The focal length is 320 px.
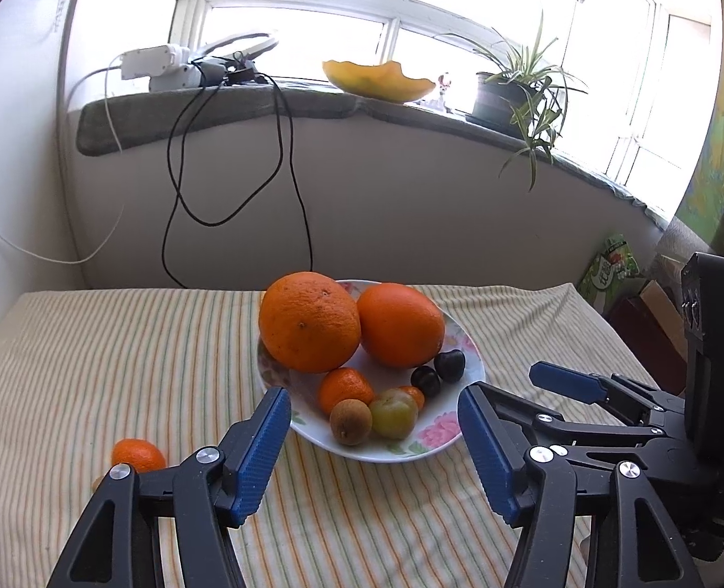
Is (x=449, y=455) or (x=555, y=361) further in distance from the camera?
(x=555, y=361)

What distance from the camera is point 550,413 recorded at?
111 millimetres

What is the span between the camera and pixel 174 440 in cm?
17.9

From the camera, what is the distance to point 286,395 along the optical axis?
113mm

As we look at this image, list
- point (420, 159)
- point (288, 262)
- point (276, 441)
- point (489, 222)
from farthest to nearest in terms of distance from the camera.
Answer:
point (489, 222), point (288, 262), point (420, 159), point (276, 441)

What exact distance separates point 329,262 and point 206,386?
35.7 centimetres

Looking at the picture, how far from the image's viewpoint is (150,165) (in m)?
0.360

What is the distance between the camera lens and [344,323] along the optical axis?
212 mm

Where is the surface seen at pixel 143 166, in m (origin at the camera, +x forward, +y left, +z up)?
(0.357, 0.311, 0.184)

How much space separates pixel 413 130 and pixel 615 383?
0.426 metres

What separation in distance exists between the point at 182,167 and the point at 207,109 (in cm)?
8.5

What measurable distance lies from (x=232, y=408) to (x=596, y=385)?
252 mm

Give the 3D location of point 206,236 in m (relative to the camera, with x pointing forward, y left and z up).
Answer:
(0.452, 0.240, 0.090)

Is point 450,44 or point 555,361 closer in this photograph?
point 555,361

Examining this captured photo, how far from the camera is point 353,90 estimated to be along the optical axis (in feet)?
1.383

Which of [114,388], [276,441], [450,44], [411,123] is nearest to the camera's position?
[276,441]

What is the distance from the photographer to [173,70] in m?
0.321

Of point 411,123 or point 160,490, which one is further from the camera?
point 411,123

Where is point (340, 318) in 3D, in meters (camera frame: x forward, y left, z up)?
(0.212, 0.014, -0.016)

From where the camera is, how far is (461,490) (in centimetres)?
18.8

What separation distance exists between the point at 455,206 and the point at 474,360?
36.3 centimetres

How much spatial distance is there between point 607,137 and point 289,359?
2160 millimetres

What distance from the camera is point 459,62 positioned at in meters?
1.022
